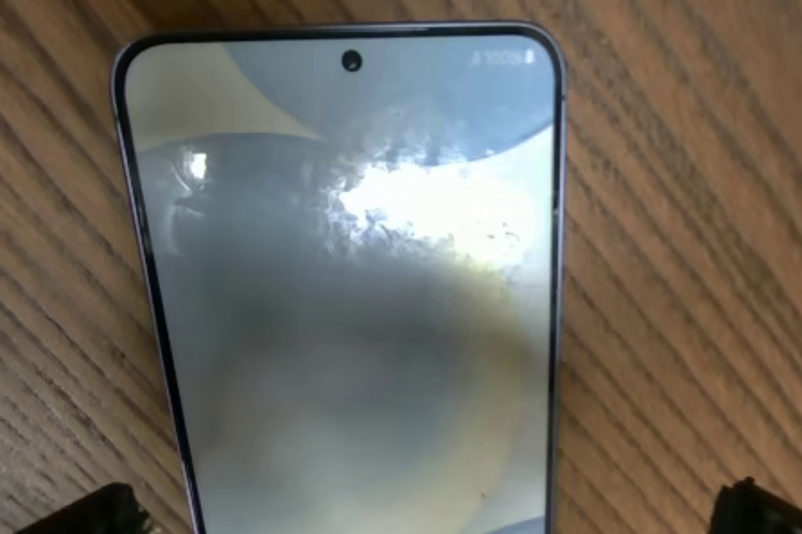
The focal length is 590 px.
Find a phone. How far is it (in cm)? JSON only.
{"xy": [345, 158], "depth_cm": 10.7}
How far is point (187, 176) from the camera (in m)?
0.102
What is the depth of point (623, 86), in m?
0.116
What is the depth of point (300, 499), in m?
0.124
